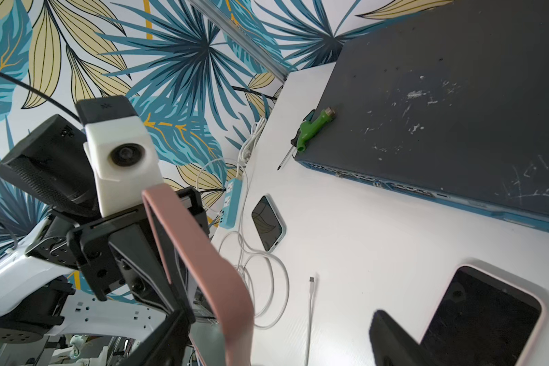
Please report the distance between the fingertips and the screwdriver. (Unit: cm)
44.0
